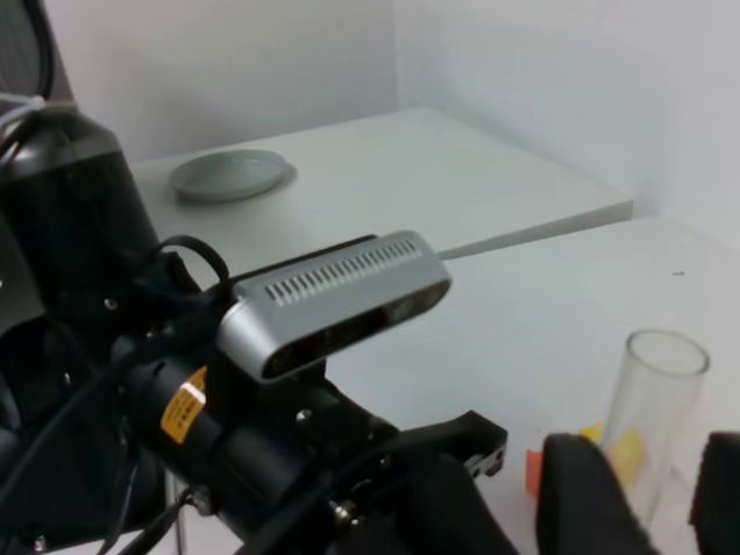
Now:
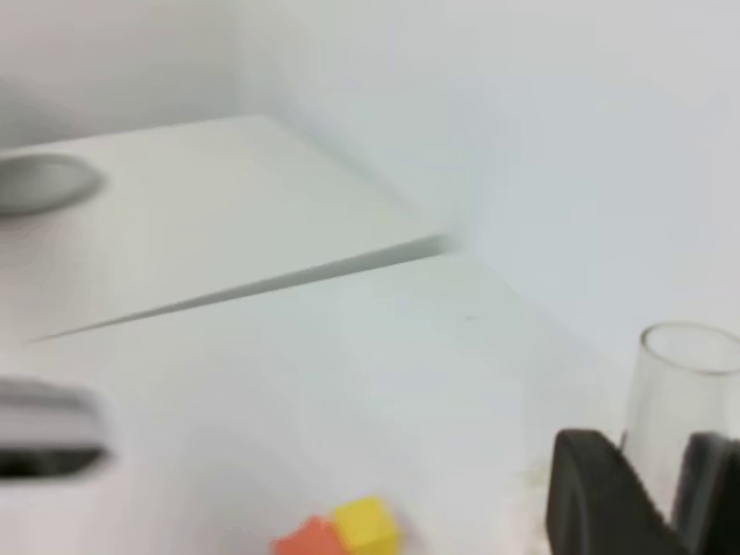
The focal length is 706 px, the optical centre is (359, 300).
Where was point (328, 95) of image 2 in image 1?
[503, 76]
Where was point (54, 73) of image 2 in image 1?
[237, 82]
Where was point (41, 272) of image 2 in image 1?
[253, 247]
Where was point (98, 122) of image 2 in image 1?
[275, 126]
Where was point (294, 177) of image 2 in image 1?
[471, 157]
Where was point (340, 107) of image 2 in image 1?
[516, 86]
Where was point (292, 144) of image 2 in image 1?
[464, 129]
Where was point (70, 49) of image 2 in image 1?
[252, 58]
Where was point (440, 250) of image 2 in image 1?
[632, 215]
